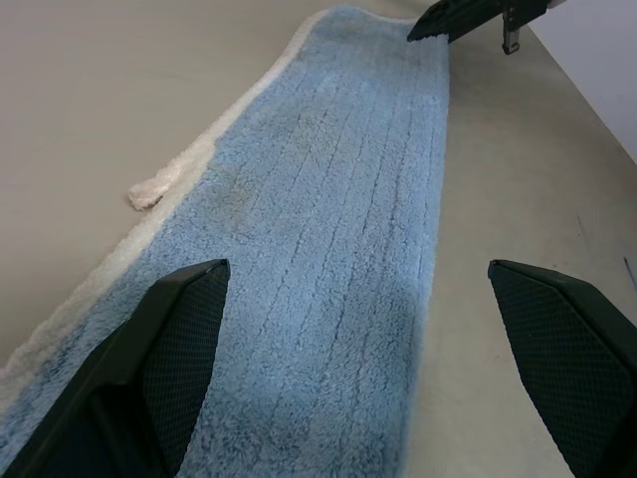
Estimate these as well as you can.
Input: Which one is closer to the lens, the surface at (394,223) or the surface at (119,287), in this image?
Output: the surface at (119,287)
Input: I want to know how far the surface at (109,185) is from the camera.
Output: 14.6 centimetres
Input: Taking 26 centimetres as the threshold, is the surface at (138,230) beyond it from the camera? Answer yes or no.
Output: no
